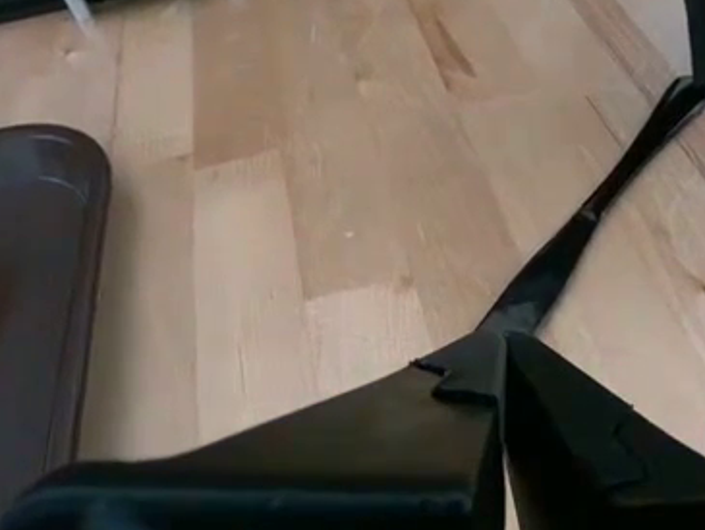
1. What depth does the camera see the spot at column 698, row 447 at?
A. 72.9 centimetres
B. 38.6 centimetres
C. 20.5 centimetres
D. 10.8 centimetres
C
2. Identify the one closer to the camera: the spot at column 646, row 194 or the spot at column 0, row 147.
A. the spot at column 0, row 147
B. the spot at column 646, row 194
B
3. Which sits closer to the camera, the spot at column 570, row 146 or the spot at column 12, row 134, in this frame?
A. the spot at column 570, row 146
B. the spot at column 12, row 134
A
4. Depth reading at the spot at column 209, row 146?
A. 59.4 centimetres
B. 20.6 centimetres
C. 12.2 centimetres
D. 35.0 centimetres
D
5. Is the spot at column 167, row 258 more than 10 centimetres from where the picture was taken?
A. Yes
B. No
A
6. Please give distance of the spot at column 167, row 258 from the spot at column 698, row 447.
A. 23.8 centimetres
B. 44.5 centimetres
A
